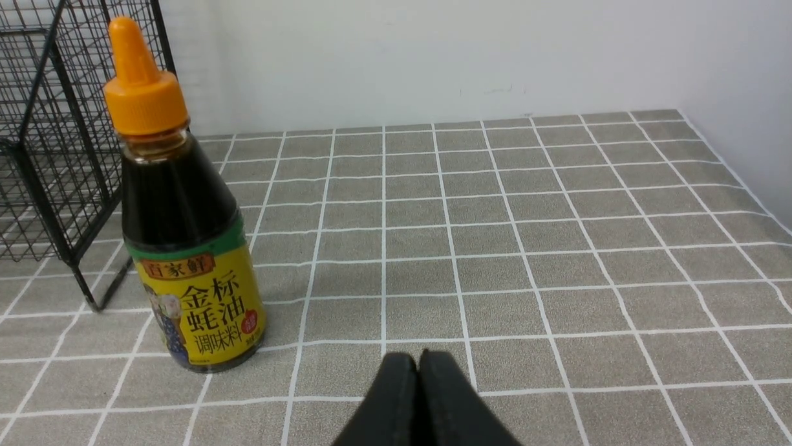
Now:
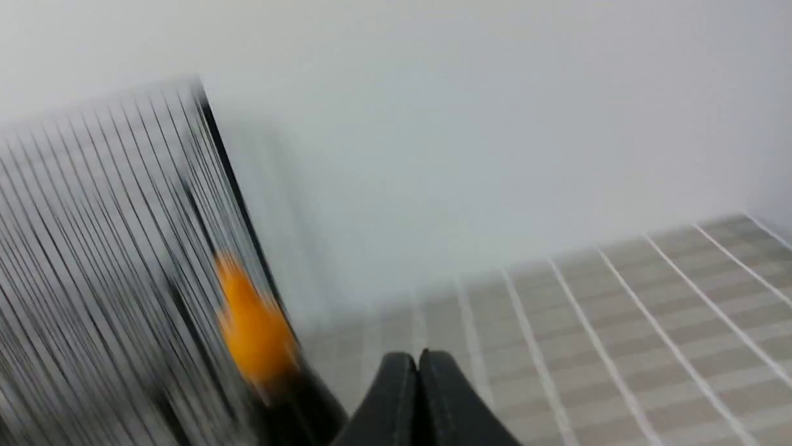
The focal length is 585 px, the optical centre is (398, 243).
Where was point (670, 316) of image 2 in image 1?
[586, 198]
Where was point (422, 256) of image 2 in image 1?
[351, 99]
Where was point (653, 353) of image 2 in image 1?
[563, 228]
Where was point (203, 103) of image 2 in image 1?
out of view
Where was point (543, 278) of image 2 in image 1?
[471, 142]
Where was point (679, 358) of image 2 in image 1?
[585, 236]
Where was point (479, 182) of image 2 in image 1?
[425, 27]
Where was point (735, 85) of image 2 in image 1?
out of view
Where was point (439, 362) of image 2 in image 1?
on the gripper
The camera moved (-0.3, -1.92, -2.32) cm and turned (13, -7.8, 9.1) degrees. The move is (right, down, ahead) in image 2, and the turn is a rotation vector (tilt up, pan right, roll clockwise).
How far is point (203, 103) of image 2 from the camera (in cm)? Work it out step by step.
In image 1: out of view, so can't triangulate
Depth ≈ 53.3 cm
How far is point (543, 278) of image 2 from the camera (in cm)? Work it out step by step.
In image 1: (471, 142)
Lens distortion: small
Corrected for the turn = (471, 142) rotated by (-13, 7.8, -9.1) degrees = (545, 258)
Parallax in y = 258 - 278 = -20 px
Pixels from centre = 258 - 243 = 15 px
Depth = (focal length · move down - pixels from centre · move ahead) / parallax = (585 · (-1.92) - 15 · (-2.32)) / (-20) = (-1123.2 - (-34.8)) / (-20) = -1088.4 / (-20) = 54.4 cm
